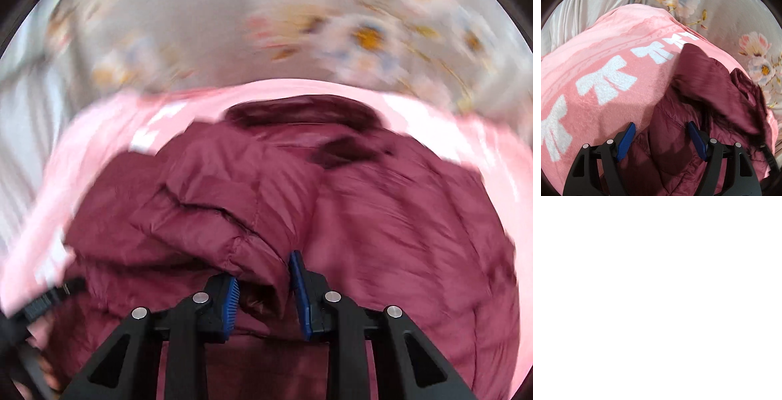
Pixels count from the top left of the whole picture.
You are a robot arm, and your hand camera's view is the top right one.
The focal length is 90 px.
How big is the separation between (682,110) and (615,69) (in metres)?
0.143

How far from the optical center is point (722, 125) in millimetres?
125

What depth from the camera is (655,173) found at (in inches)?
3.11

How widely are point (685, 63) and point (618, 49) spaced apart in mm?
169

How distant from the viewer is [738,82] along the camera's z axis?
219 millimetres

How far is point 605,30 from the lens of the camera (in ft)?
0.776

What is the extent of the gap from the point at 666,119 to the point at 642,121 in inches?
1.38

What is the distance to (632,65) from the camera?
0.588 feet

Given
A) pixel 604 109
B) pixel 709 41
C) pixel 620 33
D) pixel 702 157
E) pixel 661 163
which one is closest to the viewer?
pixel 702 157

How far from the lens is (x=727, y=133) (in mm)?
122

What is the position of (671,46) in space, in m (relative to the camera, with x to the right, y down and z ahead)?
(0.034, -0.171, 0.278)

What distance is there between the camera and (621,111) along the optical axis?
0.399ft

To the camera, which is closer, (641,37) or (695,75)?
(695,75)

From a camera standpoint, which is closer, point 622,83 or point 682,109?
point 682,109

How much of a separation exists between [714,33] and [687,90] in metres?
0.467

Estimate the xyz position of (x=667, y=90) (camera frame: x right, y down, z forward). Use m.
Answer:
(0.010, -0.011, 0.145)

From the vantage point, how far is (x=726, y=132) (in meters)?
0.123
